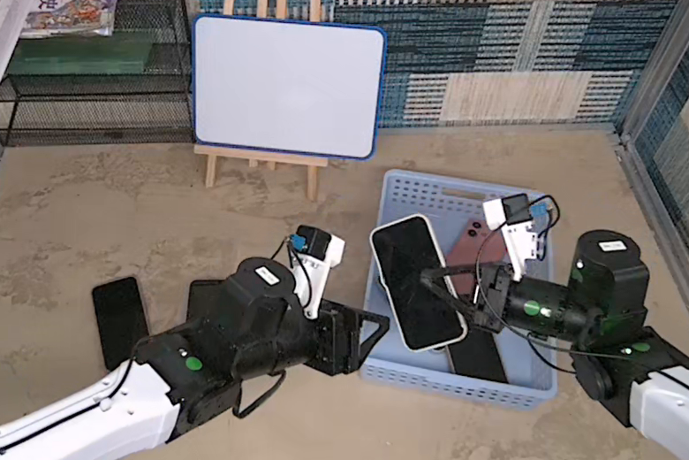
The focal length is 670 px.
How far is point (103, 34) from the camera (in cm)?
84.3
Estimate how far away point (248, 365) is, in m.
0.64
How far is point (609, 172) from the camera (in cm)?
119.0
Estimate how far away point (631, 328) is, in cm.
65.2
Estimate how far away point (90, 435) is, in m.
0.50
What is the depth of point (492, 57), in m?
1.16
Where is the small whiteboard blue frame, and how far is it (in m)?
(310, 71), 1.392 m
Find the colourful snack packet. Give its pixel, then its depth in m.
(83, 4), 0.858 m
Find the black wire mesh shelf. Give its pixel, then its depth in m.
(131, 86), 1.170 m
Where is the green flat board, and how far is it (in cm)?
(130, 53), 102.9 cm
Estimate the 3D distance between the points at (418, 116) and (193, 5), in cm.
46.4
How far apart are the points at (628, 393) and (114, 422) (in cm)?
44.8
